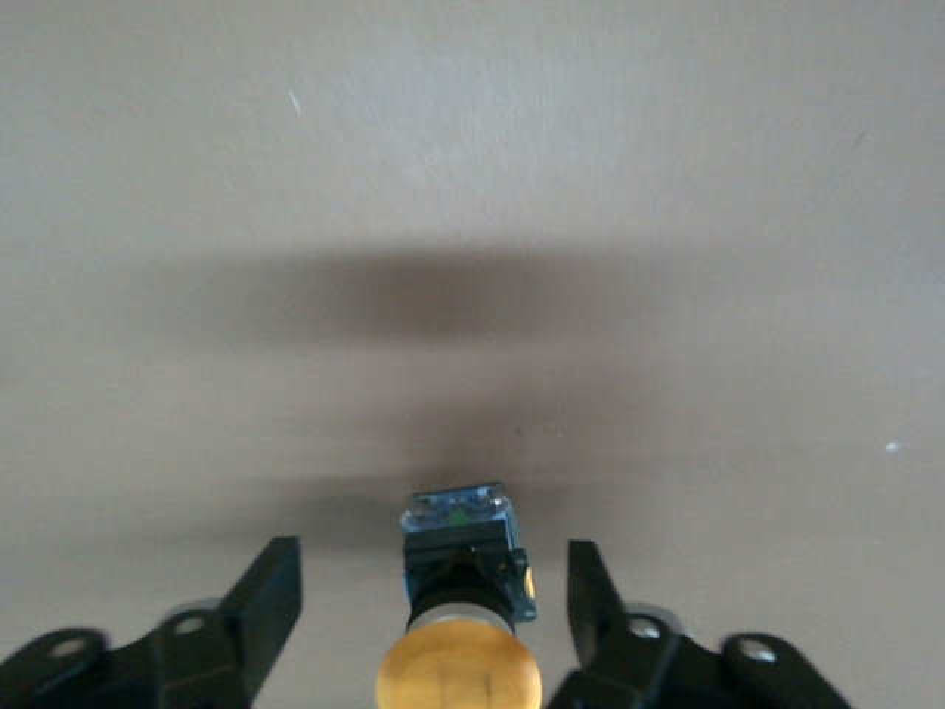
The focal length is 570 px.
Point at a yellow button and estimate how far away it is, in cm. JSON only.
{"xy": [455, 650], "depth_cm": 12.3}
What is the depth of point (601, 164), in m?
0.175
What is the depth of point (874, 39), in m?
0.167
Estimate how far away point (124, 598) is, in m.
0.210
